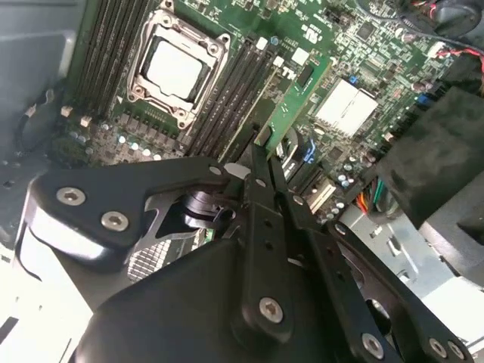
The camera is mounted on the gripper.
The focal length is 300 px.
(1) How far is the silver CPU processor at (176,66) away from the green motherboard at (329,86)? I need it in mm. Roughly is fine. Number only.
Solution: 145
